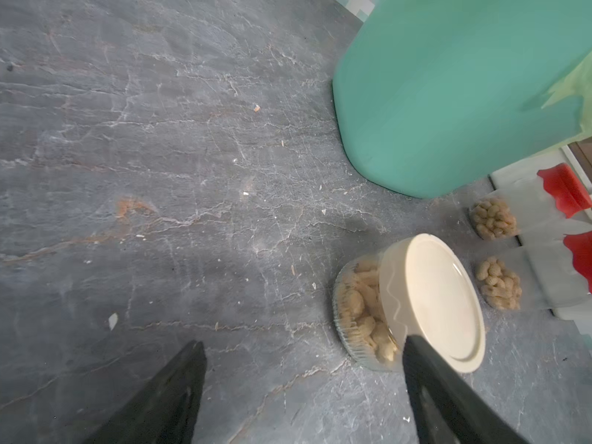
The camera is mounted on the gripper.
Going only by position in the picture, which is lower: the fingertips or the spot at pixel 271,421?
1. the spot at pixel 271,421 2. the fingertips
1
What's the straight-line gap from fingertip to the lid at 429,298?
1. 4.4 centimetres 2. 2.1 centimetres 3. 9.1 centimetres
3
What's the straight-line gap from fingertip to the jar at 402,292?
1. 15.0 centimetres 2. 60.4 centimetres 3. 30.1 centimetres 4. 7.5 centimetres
4
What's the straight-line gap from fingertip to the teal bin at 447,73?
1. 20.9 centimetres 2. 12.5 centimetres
1
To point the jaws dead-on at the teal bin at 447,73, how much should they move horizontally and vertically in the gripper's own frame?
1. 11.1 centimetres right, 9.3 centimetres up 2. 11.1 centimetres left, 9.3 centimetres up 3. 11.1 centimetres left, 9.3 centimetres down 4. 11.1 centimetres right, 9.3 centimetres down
1
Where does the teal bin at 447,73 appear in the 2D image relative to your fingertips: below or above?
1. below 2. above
2
